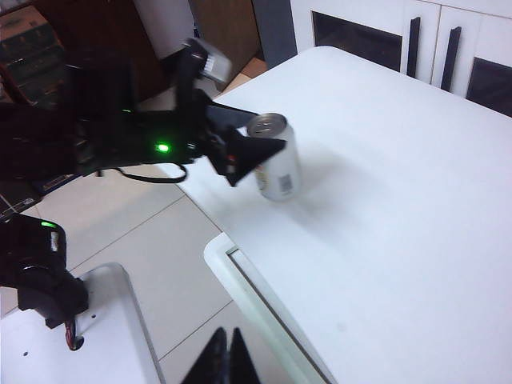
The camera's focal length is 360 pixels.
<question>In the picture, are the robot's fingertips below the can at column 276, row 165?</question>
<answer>Yes.</answer>
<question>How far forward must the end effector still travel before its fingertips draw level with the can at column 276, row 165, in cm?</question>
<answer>35.2 centimetres.</answer>
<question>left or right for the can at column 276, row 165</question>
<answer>Right.</answer>
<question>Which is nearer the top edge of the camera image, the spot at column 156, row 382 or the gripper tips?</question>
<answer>The gripper tips.</answer>
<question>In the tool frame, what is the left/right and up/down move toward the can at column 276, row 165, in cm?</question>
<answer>2.2 centimetres right and 13.3 centimetres down.</answer>
